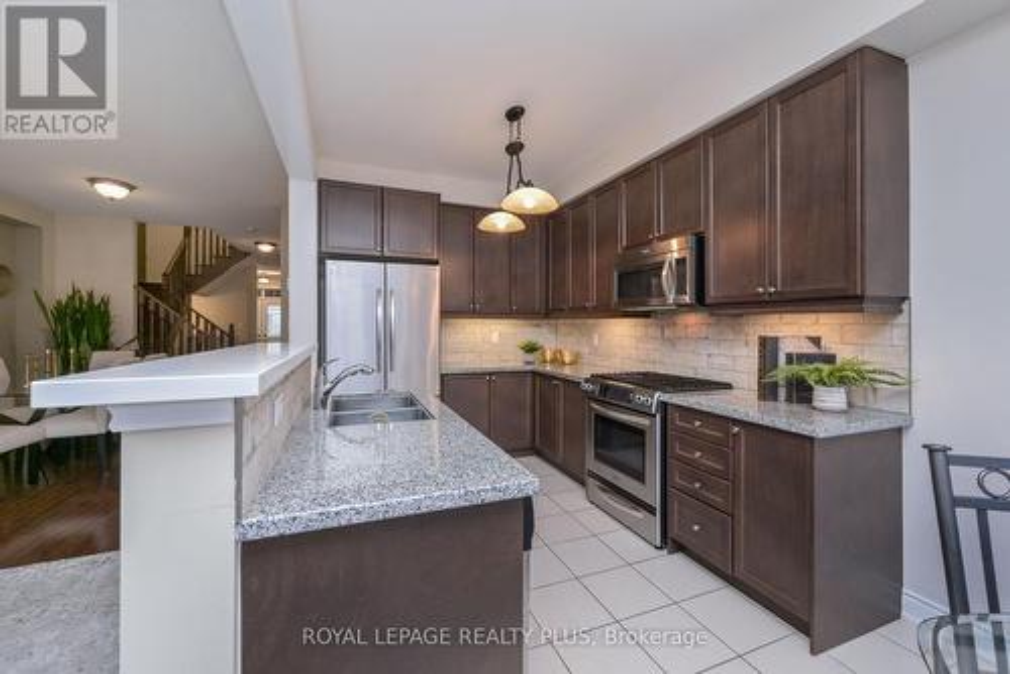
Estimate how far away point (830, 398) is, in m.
2.035
